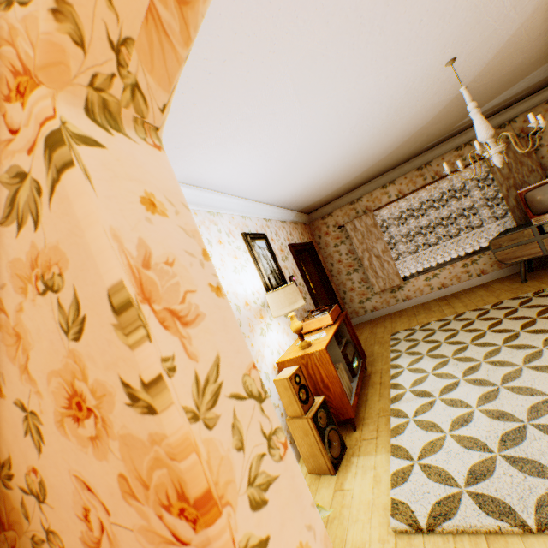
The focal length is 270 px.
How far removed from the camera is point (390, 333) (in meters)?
5.49

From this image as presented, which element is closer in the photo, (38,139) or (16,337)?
(38,139)

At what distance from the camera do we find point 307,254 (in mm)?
6625

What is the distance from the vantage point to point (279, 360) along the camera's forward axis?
321 centimetres

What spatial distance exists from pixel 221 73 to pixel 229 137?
71 cm

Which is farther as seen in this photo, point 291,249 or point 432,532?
point 291,249

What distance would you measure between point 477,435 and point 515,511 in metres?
0.66

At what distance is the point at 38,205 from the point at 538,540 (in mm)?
2606

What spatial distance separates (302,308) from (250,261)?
1.47 meters

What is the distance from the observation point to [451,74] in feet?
10.3

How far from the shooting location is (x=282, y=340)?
365 cm

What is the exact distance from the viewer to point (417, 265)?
1620 inches

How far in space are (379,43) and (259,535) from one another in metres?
2.91

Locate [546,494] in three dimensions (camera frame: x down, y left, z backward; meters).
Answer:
(1.31, -1.62, -1.62)

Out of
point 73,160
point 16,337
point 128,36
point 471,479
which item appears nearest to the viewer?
point 73,160

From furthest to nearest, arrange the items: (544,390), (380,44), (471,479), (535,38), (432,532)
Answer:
1. (535,38)
2. (544,390)
3. (380,44)
4. (471,479)
5. (432,532)

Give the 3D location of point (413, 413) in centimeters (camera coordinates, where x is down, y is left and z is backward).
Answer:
(144, -144, -284)

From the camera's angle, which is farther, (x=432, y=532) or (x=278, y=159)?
(x=278, y=159)

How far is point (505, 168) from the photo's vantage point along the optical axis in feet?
18.4

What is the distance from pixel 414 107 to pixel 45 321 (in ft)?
14.5

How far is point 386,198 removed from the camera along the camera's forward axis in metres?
6.63

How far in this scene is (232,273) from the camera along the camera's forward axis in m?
3.26

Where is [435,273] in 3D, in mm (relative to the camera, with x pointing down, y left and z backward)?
(-10, -3794, -6441)
